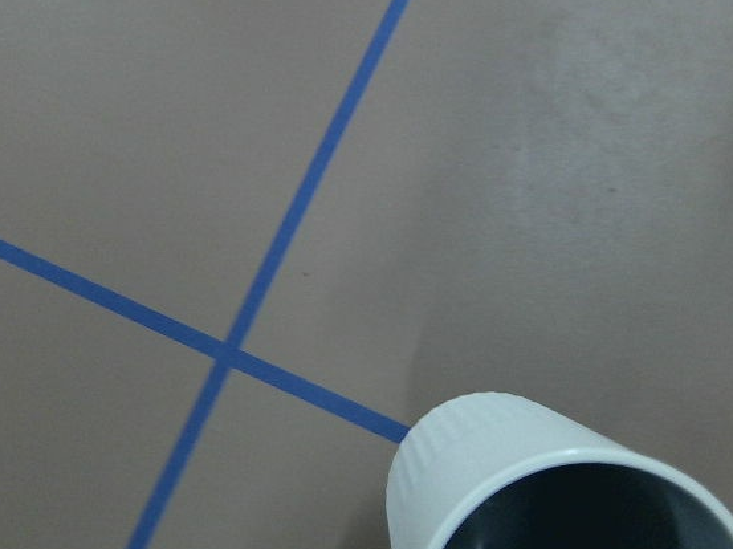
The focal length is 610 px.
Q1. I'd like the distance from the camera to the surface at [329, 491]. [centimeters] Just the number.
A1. 30.6

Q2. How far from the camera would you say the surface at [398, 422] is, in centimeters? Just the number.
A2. 31.1

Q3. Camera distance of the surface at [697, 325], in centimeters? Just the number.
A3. 30.9

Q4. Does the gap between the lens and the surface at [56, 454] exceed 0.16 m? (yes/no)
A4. yes

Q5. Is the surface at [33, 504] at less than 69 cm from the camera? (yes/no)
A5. yes

